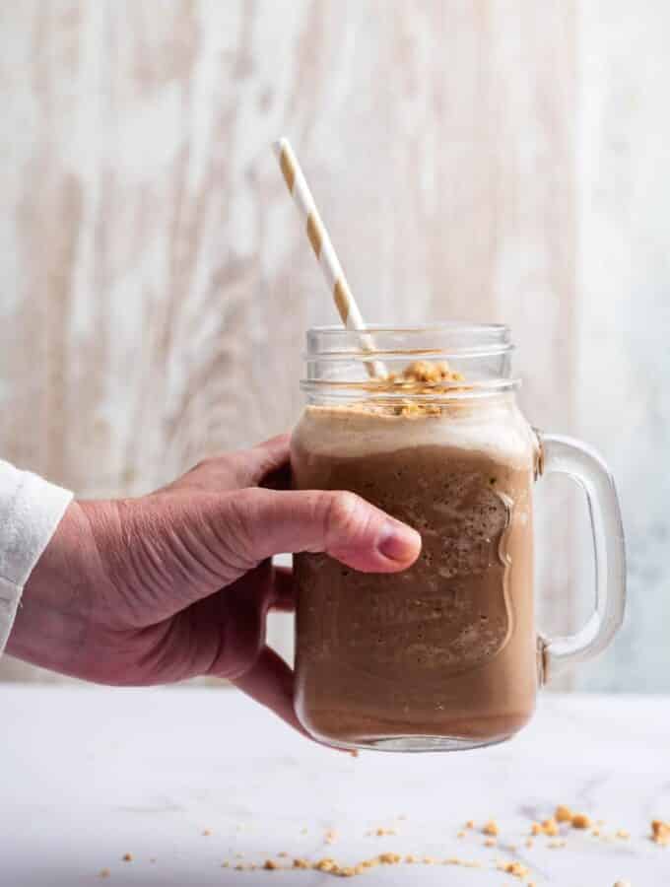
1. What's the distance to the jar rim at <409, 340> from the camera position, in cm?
61.5 centimetres
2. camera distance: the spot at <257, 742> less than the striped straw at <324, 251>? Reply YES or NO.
NO
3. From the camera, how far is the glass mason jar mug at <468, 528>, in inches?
23.5 inches
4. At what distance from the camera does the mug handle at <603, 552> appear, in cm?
64.8 centimetres
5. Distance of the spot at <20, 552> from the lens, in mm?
628 millimetres
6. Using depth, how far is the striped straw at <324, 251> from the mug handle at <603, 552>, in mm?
134 millimetres
